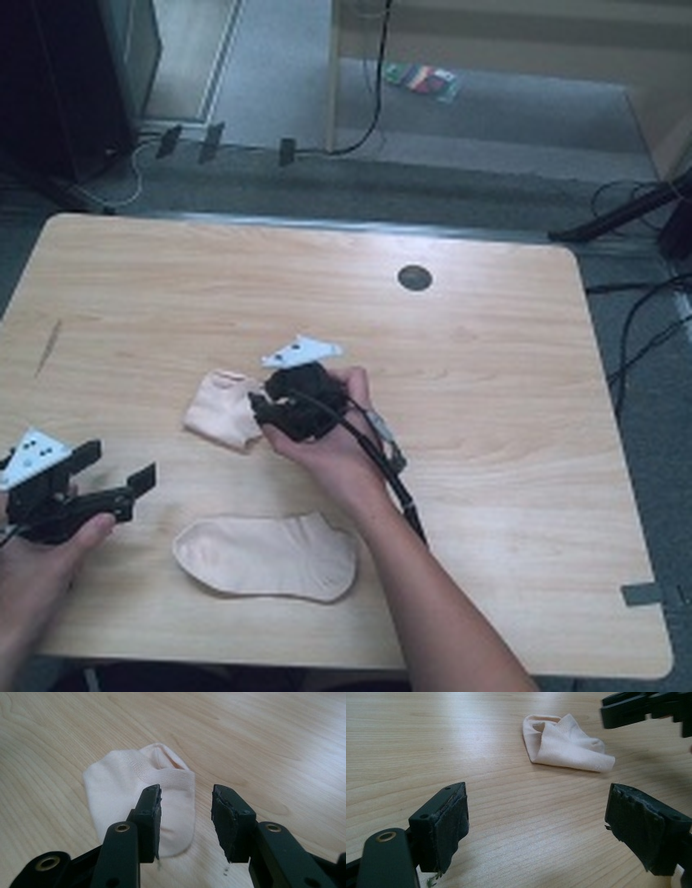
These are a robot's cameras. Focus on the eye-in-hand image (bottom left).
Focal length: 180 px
Checking: how far is the crumpled sock seen at <120, 787> from my camera right now? Answer in a sentence.
It's roughly 5.7 inches from the lens.
Between the crumpled sock seen at <120, 787> and point <139, 742>, what's the distance? Tell me briefly.
approx 2.8 inches
Looking at this photo, what's the depth of point <213, 733>? Answer in a sentence.
Its depth is about 7.9 inches.
Pick the nearer of point <232, 779> and point <139, 742>. Answer in a sentence.
The nearer one is point <232, 779>.
how far is point <262, 722> from point <244, 713> in real life
Answer in a sentence.
It comes to 1.0 inches.
Which would the camera see as farther away: point <262, 722> or point <163, 849>? Answer in a sentence.
Point <262, 722> is further away.
